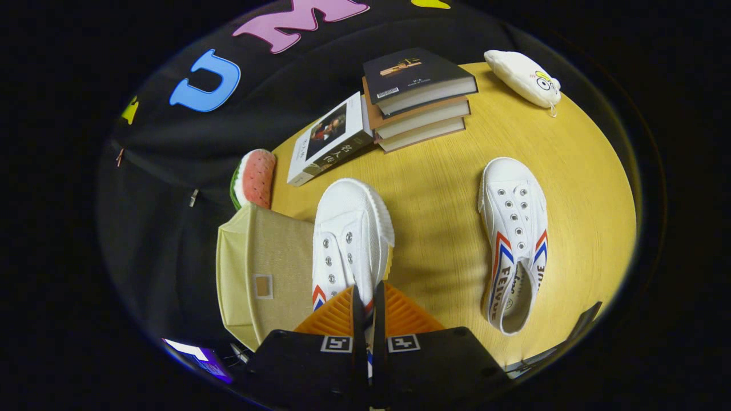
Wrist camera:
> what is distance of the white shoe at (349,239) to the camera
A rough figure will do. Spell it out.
fifteen centimetres
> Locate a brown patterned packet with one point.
brown patterned packet not visible
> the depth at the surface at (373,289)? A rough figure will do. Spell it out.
thirteen centimetres
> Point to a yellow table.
(433,217)
